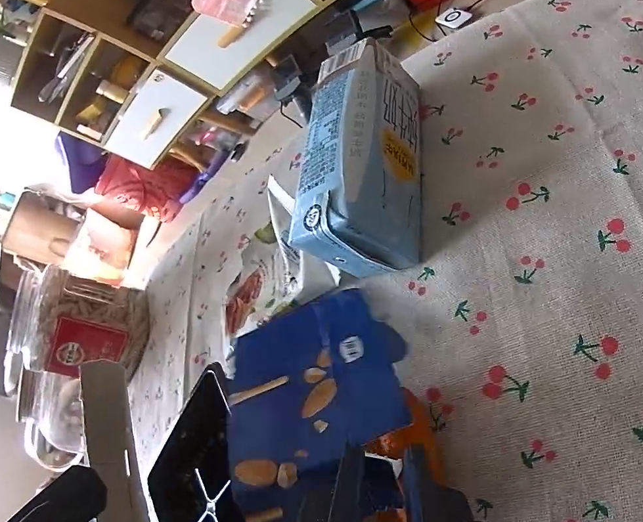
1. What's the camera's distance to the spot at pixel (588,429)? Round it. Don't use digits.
Four inches
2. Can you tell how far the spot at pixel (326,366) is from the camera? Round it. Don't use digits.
Five inches
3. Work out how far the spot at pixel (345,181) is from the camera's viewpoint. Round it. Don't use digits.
Six inches
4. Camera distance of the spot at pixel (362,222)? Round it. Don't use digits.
Six inches
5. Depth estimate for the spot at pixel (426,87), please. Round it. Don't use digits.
Eight inches
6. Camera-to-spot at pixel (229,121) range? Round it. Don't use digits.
Forty-seven inches
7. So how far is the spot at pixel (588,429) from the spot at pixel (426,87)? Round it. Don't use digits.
Eight inches
